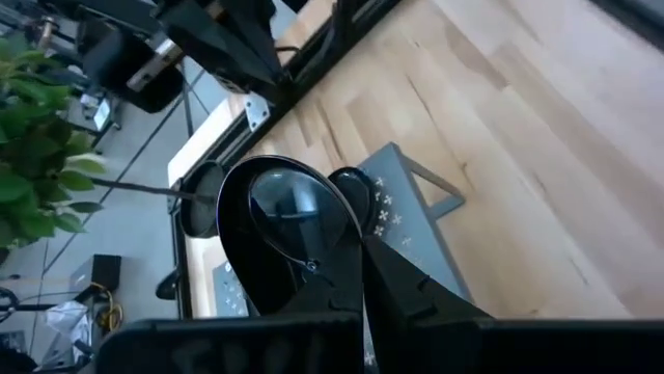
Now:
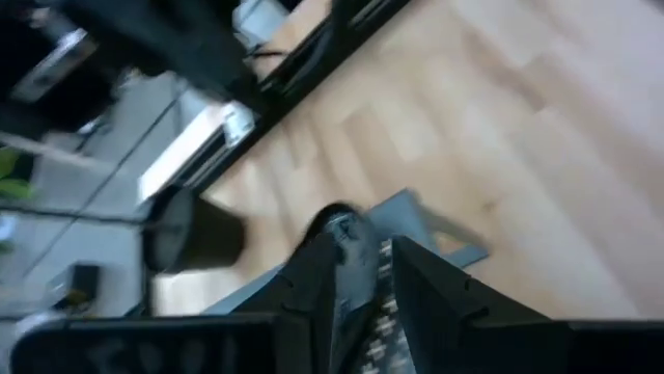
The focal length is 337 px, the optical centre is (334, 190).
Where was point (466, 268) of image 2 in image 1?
[445, 218]
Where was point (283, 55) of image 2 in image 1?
[294, 50]
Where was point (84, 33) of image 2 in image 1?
[174, 44]
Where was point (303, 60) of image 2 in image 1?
[311, 55]
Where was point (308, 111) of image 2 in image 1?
[317, 98]
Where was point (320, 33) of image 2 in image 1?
[324, 31]
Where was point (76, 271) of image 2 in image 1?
[95, 263]
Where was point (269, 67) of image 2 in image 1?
[283, 60]
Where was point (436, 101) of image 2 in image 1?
[422, 84]
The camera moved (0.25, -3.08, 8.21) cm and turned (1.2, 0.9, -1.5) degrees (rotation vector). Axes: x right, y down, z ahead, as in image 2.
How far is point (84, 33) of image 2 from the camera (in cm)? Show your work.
Match in image 1: (174, 44)
Lens distortion: small
With the camera's turn undone = (174, 44) rotated by (-1.2, -0.9, 1.5) degrees = (173, 47)
Disparity in x = 173 - 84 = 89 px
Pixels from centre = 173 - 334 = -161 px
Depth = (focal length * move right - pixels from centre * move ahead) / disparity = (337 * 0.25 - (-161) * 8.21) / 89 = (84.25 - (-1321.81)) / 89 = 1406.06 / 89 = 15.8 cm
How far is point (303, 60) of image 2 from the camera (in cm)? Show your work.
Match in image 1: (311, 55)
Lens distortion: small
With the camera's turn undone = (311, 55) rotated by (-1.2, -0.9, 1.5) degrees = (309, 62)
Disparity in x = 309 - 303 = 6 px, too small to triangulate
Estimated depth ≈ 49.1 cm
